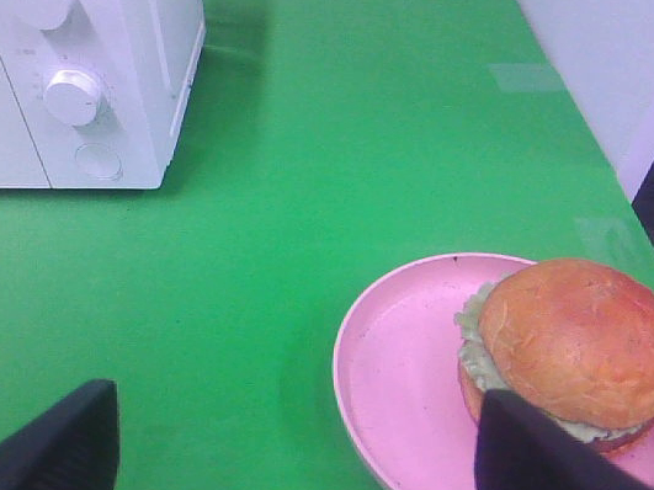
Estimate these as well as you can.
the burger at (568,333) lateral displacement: Right 14.1cm.
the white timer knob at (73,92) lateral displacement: Left 15.5cm.
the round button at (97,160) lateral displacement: Left 15.7cm.
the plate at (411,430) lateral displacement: Right 7.2cm.
